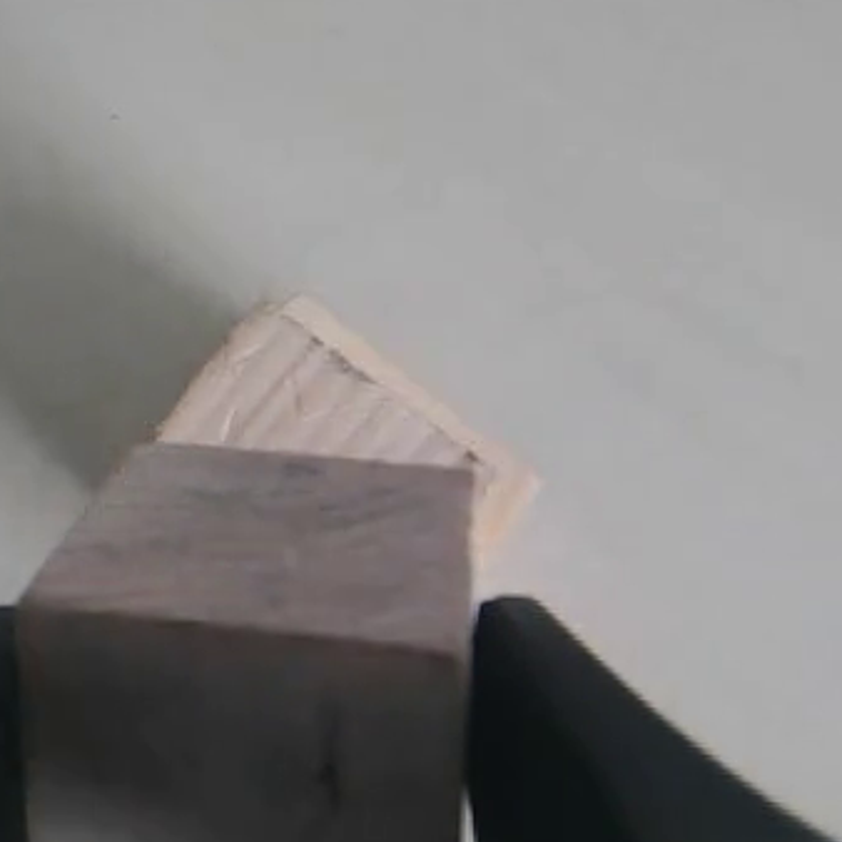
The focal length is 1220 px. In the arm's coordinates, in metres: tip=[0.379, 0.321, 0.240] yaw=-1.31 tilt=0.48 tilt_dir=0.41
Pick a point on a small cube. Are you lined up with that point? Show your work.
Small cube: pixel (250, 748)
Going straight down, the gripper lands at: (256, 698)
Offset right in the picture ≈ 0.000 m
Offset up in the picture ≈ 0.000 m
Picture right, in the arm's axes = (cos(yaw), sin(yaw)) = (cos(-1.31), sin(-1.31)) = (0.258, -0.966)
Picture up, in the arm's axes = (-sin(yaw), cos(yaw)) = (0.966, 0.258)
Move = offset right × picture right + offset up × picture up = 0.000 × (0.258, -0.966) + 0.000 × (0.966, 0.258) = (0.000, 0.000) m
Target = tip + move = (0.379, 0.321) + (0.000, 0.000) = (0.379, 0.321) m
Distance to move = √(0.000² + 0.000²) = 0.000 m
Lined up (within 0.02 m)? 0.000 < 0.02, so yes
